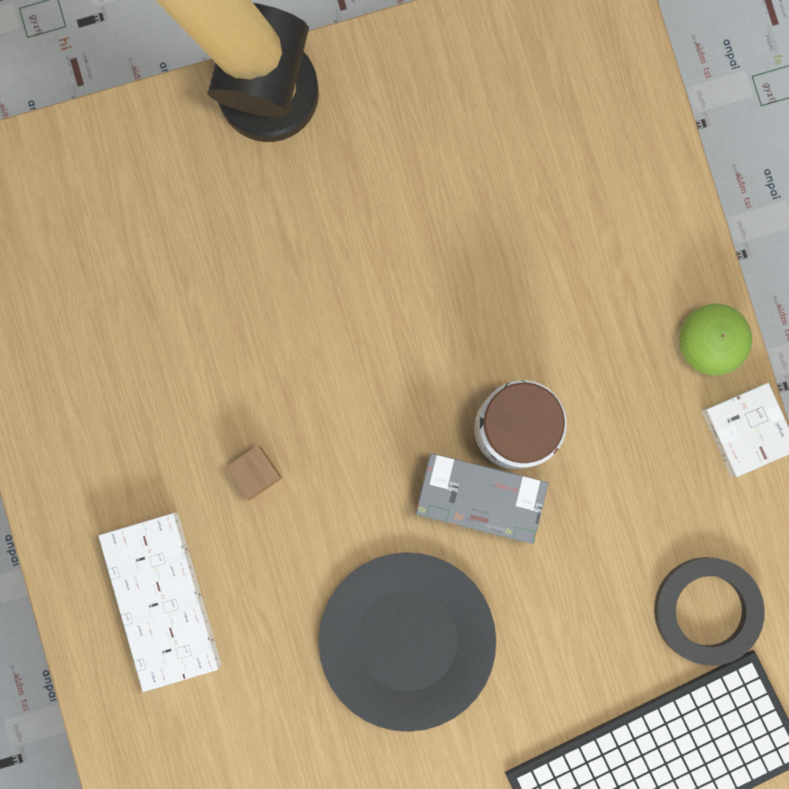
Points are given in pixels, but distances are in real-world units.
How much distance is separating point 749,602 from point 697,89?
1.269 m

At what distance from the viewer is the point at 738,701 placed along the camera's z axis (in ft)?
5.525

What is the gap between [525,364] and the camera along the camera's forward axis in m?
1.726

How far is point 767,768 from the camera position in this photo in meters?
1.682

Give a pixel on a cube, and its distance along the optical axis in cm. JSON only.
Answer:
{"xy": [253, 473], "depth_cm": 167.6}

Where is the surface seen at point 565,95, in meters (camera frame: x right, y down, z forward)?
(0.191, -0.333, 1.746)

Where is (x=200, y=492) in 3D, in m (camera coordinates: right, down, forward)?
(-0.213, 0.108, 1.717)

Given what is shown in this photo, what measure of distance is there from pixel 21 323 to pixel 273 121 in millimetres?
357

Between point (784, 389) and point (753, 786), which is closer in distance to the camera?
point (753, 786)

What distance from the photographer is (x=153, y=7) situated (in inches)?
106.68

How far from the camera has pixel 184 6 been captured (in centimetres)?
137.1

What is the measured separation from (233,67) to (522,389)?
16.96 inches

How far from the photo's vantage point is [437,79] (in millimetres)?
1747

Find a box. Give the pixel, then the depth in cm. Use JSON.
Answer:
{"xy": [481, 498], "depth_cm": 164.5}

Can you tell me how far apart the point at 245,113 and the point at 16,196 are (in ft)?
0.900

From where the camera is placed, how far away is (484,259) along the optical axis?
1.734m

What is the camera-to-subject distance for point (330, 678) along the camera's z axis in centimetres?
168.8

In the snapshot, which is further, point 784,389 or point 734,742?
point 784,389

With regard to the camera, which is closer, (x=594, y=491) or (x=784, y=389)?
(x=594, y=491)
